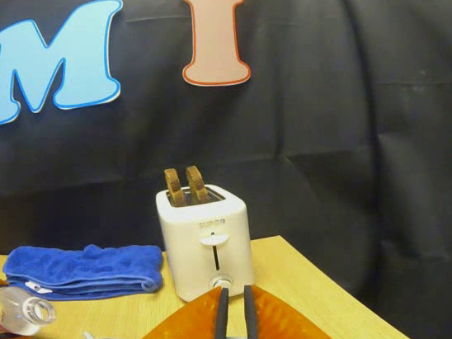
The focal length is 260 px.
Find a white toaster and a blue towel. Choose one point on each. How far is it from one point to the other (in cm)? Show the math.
White toaster: at (204, 226), depth ≈ 33.0 cm
Blue towel: at (90, 274), depth ≈ 37.5 cm
Difference across the image ≈ 23.7 cm
Depth difference = 37.5 − 33.0 = 4.5 cm
Total distance = √(difference across the image² + depth difference²) = √(23.7² + 4.5²) = 24.1 cm
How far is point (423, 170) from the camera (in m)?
0.40
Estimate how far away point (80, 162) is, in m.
0.47
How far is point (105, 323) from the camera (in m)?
0.28
